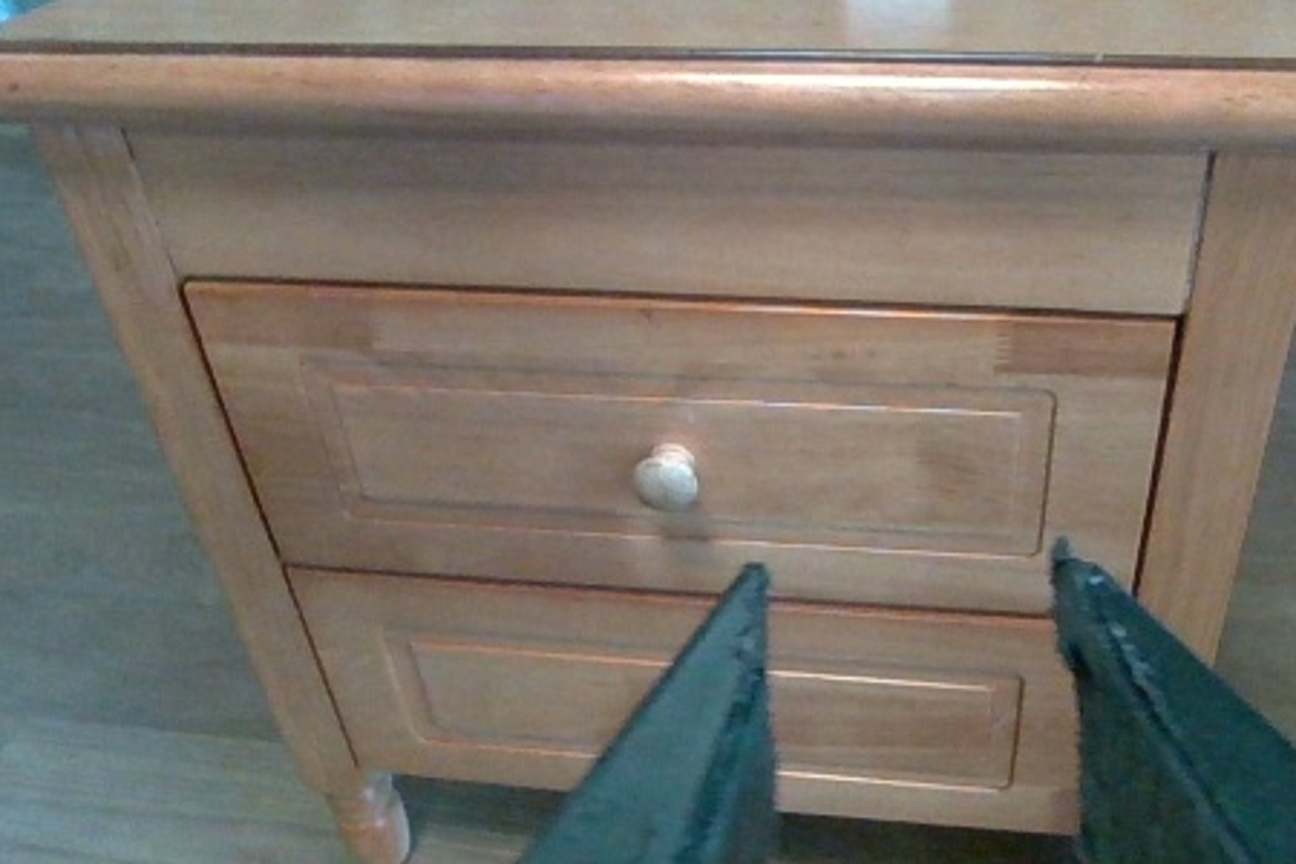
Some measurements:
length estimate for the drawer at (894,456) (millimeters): 370
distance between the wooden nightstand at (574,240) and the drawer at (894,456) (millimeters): 145
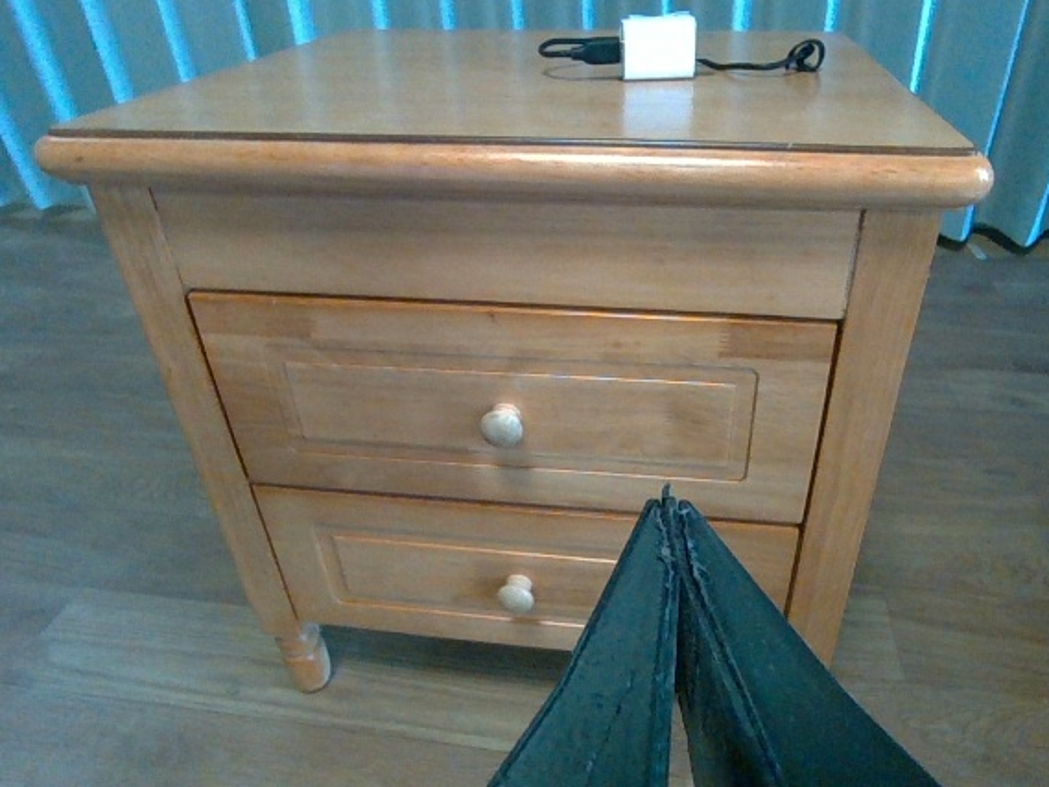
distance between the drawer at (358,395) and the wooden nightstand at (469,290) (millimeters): 108
